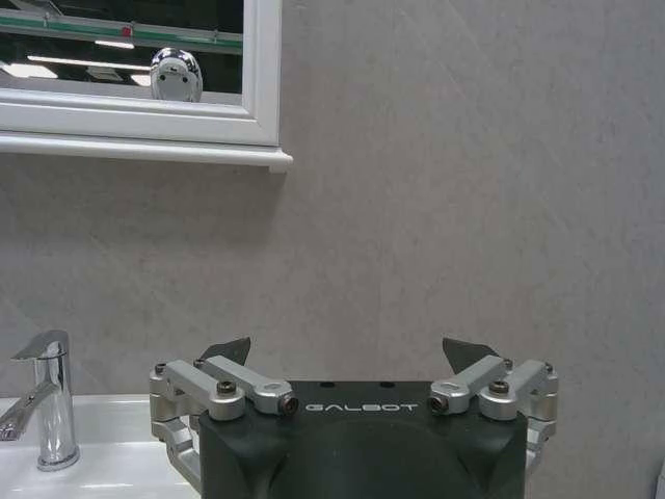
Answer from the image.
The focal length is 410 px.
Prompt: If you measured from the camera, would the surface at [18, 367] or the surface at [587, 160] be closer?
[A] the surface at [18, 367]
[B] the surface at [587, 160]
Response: [A] the surface at [18, 367]

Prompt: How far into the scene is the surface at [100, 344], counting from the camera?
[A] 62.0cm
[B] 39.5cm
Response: [A] 62.0cm

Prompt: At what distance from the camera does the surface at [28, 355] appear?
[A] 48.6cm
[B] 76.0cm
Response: [A] 48.6cm

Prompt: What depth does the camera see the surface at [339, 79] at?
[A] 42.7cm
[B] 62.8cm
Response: [B] 62.8cm

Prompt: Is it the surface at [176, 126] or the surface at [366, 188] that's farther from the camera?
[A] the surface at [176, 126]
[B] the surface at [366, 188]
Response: [B] the surface at [366, 188]

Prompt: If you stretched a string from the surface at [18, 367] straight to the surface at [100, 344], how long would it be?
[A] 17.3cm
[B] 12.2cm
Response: [B] 12.2cm

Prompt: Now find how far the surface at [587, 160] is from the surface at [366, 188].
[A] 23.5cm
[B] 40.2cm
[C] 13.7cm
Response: [B] 40.2cm

